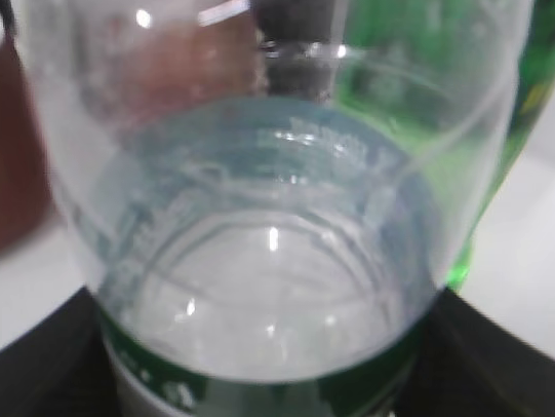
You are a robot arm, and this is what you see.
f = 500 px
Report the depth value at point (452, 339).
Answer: 8.2 centimetres
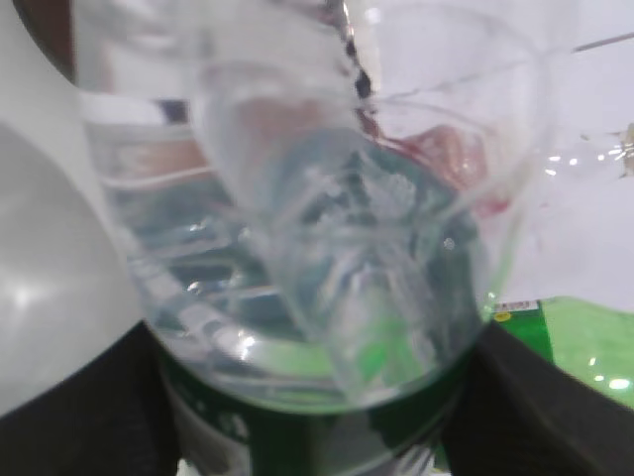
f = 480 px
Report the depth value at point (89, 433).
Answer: 6.4 centimetres
